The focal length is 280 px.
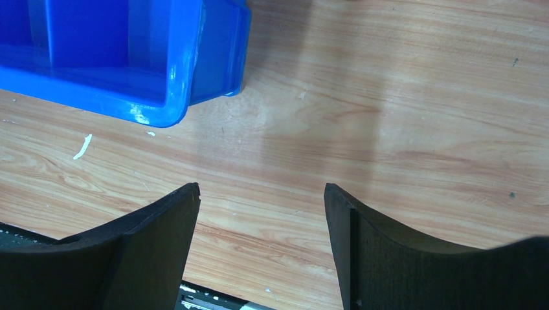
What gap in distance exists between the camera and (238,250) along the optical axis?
0.234 m

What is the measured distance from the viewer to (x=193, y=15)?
101mm

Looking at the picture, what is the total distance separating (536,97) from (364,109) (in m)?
0.093

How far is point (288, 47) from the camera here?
0.579 ft

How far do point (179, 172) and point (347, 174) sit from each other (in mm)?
131

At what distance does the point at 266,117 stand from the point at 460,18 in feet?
0.413

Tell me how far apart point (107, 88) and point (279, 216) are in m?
0.144

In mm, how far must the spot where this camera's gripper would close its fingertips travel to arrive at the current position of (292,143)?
57

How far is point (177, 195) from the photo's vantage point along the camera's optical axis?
12.1 cm

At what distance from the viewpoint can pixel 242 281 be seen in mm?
243

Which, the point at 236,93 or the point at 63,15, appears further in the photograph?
the point at 236,93

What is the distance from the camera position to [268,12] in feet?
0.567

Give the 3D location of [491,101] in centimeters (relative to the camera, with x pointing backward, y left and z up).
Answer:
(-16.1, -12.8, 3.0)

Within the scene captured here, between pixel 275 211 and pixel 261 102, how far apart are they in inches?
3.30

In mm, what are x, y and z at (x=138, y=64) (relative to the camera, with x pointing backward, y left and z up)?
(-197, 95, 64)

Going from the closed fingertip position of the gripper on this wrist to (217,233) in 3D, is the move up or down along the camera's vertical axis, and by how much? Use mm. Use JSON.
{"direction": "down", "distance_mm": 48}

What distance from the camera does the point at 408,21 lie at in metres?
0.158

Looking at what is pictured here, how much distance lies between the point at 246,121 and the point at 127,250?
5.22 inches

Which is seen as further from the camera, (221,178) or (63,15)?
(221,178)

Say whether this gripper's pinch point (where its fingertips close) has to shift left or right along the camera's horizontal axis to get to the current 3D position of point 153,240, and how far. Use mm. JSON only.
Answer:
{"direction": "left", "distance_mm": 34}

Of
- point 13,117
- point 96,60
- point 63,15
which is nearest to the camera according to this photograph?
point 63,15

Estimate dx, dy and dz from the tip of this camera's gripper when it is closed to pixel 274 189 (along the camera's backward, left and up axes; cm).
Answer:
(-6.0, -0.8, -0.8)

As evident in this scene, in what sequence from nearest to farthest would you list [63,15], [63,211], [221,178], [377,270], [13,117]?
[377,270], [63,15], [221,178], [13,117], [63,211]

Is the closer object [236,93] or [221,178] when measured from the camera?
[236,93]

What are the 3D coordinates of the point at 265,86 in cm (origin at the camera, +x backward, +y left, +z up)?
(-18.7, 0.5, 4.5)

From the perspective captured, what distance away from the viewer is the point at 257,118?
0.640 feet

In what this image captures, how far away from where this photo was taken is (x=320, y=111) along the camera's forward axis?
0.184m
